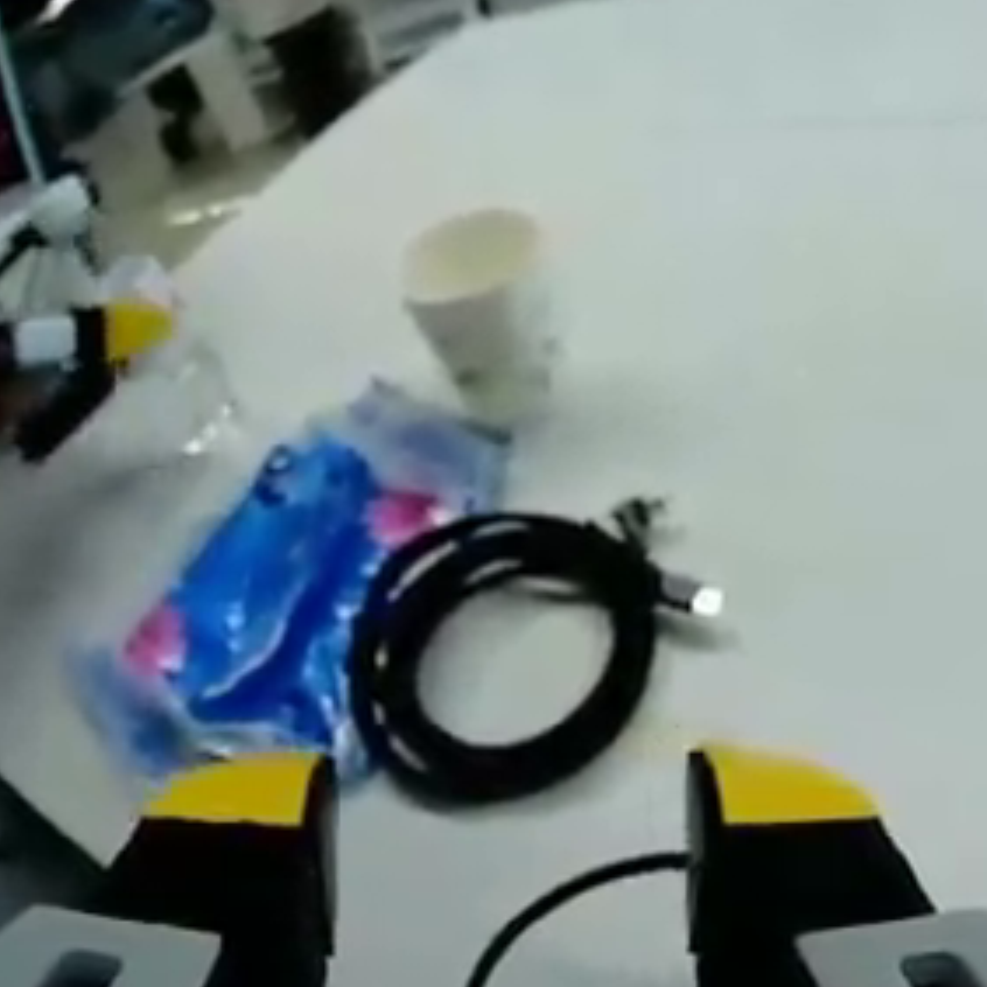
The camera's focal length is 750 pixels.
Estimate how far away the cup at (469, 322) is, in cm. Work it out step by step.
True span: about 5.2 cm
Opposite edges: (422, 329), (550, 311)
Span in the image = sqrt((550 - 422)^2 + (329 - 311)^2) = 129 px
Distance = focal length * true span / span in the image = 750 * 5.2 / 129 = 30.2 cm
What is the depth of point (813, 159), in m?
0.425
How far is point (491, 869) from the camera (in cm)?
19.4
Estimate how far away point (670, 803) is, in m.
0.192
